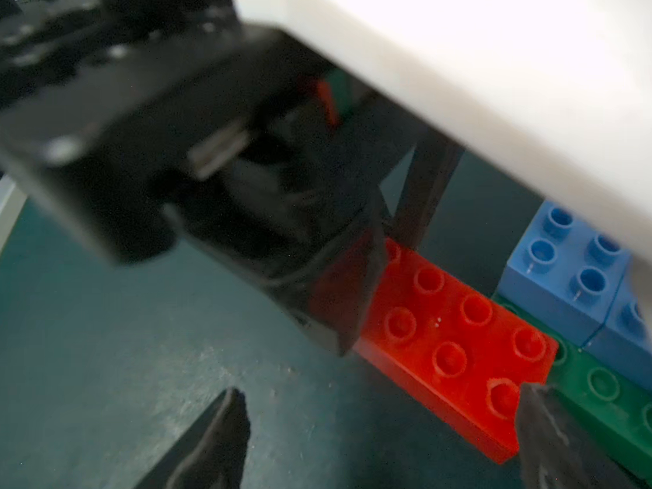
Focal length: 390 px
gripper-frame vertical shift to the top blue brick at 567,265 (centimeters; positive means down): -0.3
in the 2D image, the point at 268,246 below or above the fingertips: above
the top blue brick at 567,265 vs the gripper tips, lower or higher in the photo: higher
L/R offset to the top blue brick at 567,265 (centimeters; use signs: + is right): +6.7
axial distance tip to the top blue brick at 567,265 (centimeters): 5.3
